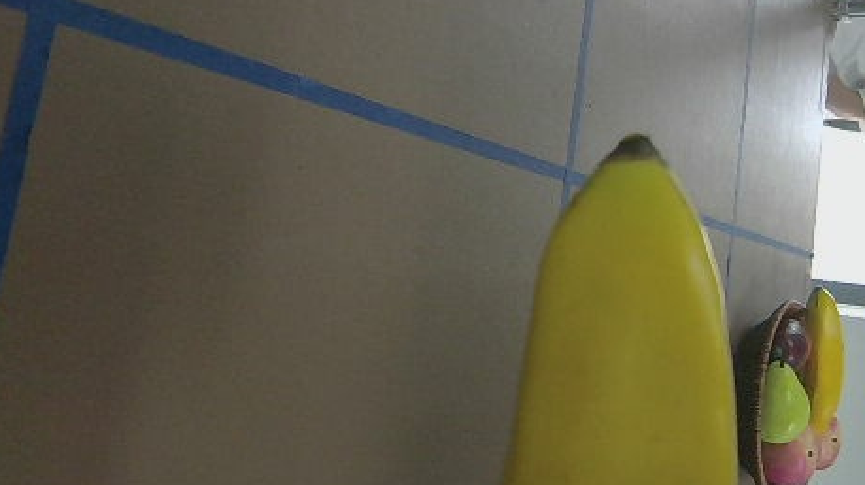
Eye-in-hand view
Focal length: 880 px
Operator: How far into the scene is the green pear, counting from the camera? Tell me briefly.
Robot: Depth: 94.2 centimetres.
Operator: Along its longest axis, how long is the green pear? Tell me briefly.
Robot: Estimated 8.2 centimetres.
